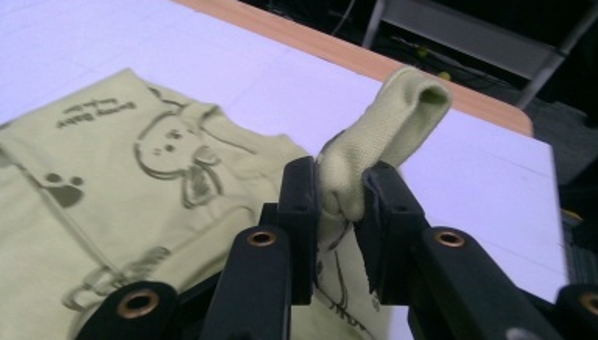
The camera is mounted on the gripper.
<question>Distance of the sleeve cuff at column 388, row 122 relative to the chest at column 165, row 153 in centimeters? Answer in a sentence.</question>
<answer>The distance is about 17.7 cm.</answer>
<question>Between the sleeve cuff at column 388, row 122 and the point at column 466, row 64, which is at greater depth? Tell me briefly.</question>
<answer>Farther: the point at column 466, row 64</answer>
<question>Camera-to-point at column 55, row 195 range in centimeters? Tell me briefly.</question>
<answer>Depth: 19.2 cm.</answer>
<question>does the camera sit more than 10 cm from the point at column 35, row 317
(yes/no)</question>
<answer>yes</answer>
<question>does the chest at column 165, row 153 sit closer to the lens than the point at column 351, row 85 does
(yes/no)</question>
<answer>yes</answer>
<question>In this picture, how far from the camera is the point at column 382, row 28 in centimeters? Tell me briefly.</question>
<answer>About 164.0 cm.</answer>
